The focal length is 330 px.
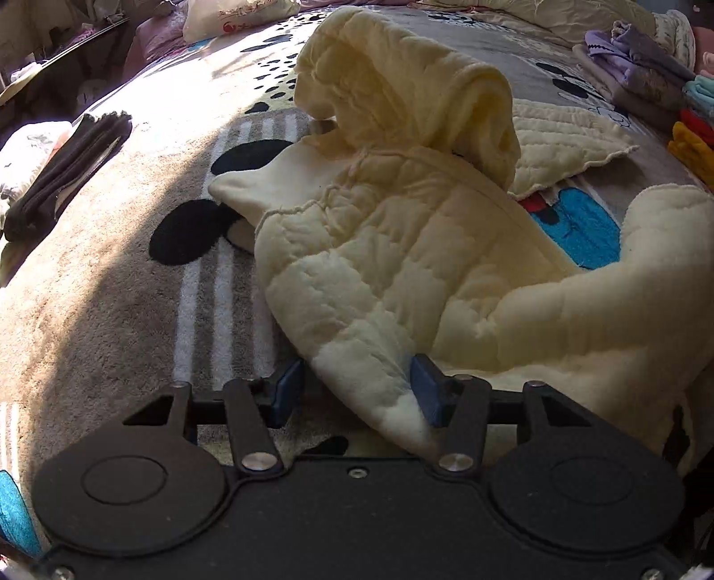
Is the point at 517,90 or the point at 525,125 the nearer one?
the point at 525,125

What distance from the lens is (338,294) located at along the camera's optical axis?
14.2cm

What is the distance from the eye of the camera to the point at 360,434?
0.443 ft

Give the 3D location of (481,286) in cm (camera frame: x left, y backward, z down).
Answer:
(-5.6, -14.5, -0.1)

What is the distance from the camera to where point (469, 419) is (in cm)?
7.5

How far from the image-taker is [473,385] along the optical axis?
9.4 cm

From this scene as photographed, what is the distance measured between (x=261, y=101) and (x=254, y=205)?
24.3 cm

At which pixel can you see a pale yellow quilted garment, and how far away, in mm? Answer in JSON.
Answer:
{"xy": [393, 232], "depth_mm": 162}

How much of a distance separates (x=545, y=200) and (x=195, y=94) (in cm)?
49.0

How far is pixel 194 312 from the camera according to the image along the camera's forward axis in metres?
0.176

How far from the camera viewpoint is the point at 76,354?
0.519ft

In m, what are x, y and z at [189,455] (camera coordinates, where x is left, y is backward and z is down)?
(0.035, -0.056, 0.035)

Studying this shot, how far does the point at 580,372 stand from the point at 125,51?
79.72 inches

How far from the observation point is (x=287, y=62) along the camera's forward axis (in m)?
0.441

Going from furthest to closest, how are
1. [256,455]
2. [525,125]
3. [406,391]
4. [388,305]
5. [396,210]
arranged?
[525,125]
[396,210]
[388,305]
[406,391]
[256,455]

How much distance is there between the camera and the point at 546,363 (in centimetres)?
12.2

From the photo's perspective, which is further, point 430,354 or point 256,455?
point 430,354

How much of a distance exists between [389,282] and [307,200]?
0.068 metres

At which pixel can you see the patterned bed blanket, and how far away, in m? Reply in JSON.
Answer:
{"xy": [89, 285], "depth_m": 0.192}
